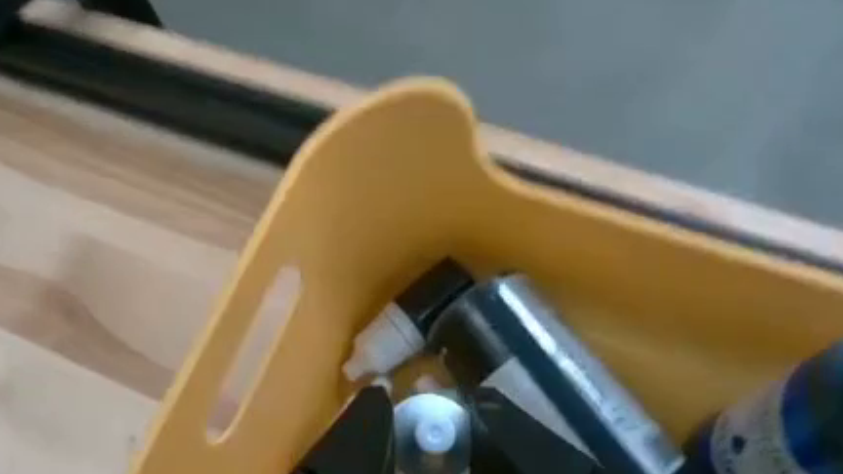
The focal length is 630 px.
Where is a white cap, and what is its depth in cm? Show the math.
Location: (387, 342)
Edge pixels: (351, 379), (410, 320)
Size in pixels = √((410 − 351)² + (379 − 320)²) = 83 px
Actual size ≈ 2.6 cm
Distance = focal length × actual size / size in pixels = 630 × 2.6 / 83 = 19.7 cm
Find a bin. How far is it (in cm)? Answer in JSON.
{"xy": [699, 313], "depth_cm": 17.4}
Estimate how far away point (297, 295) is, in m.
0.15
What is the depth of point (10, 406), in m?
0.21
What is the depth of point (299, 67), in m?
1.39
